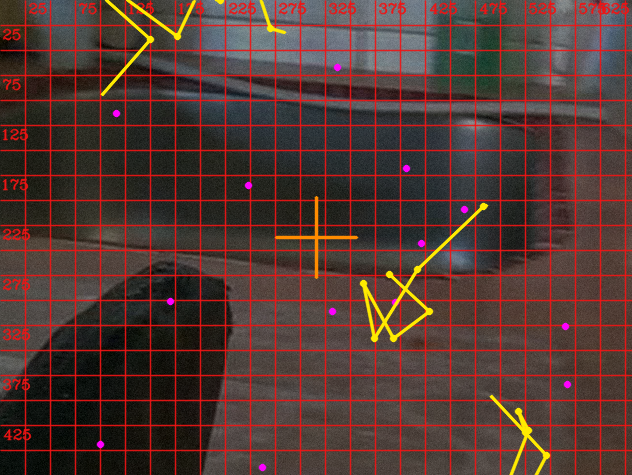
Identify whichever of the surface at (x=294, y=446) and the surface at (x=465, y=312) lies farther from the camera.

The surface at (x=465, y=312)

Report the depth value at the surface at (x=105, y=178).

27.5 inches

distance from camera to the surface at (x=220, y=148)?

26.9 inches

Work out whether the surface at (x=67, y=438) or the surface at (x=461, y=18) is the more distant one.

The surface at (x=461, y=18)

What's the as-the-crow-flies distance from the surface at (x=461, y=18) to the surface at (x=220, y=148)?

9.1 inches

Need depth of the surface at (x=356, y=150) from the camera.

25.6 inches

